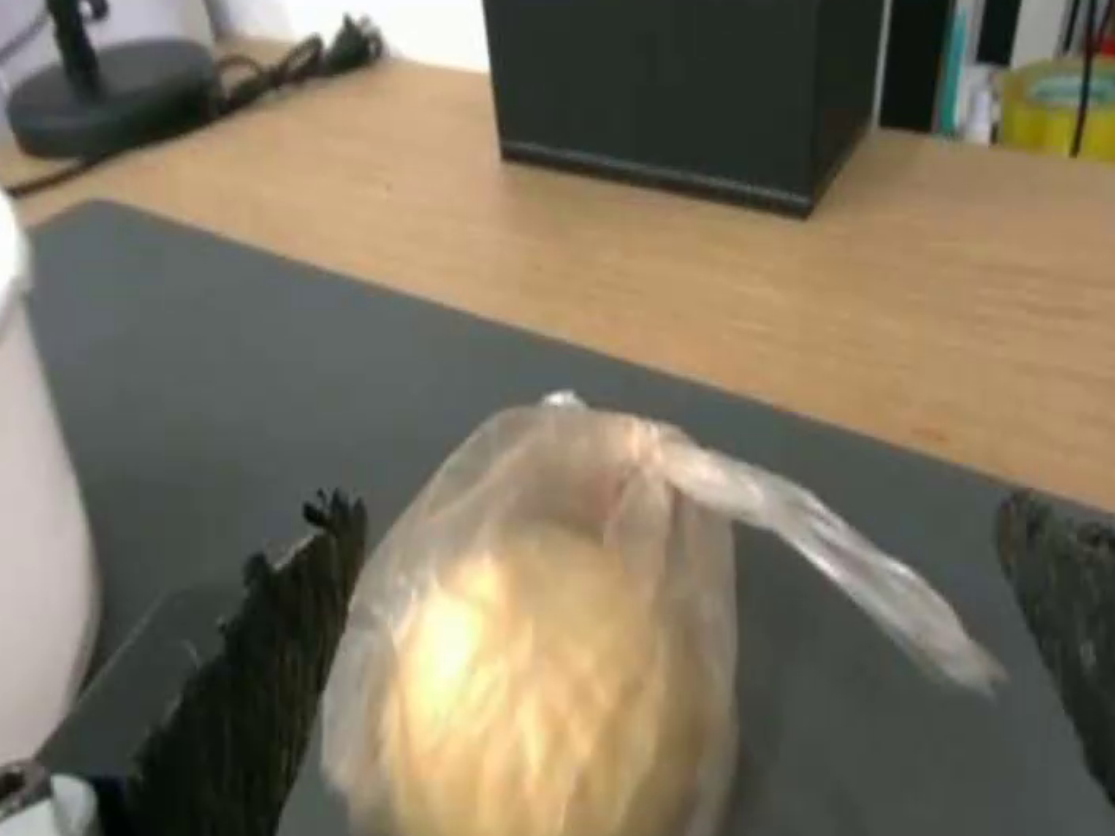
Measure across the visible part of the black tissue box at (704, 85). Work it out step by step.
Real size ~ 21.9 cm
Edges: (493, 85), (873, 85)
Apparent size = 873 - 493 = 380 px
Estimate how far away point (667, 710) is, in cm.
17.4
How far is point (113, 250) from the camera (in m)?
0.43
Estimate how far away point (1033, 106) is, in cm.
69.4
